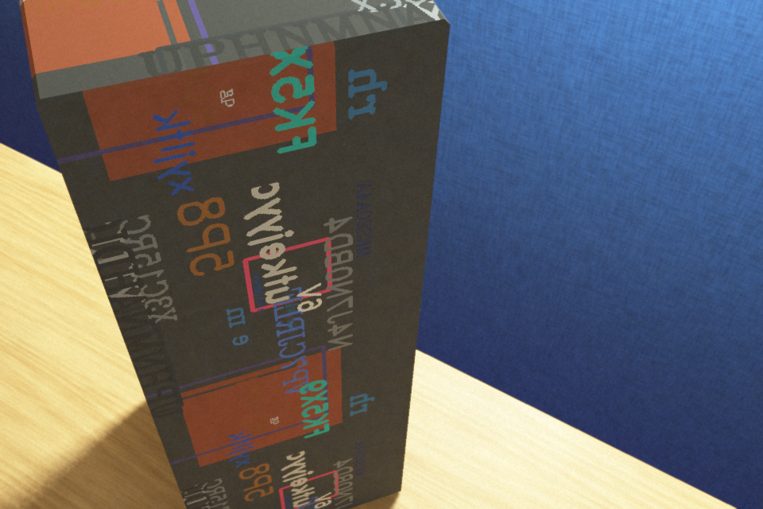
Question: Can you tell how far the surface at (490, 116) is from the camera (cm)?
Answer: I'd say 69.3 cm.

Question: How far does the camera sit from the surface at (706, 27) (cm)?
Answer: The surface at (706, 27) sits about 54.6 cm away.

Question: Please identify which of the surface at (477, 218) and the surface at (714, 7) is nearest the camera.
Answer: The surface at (714, 7), I think.

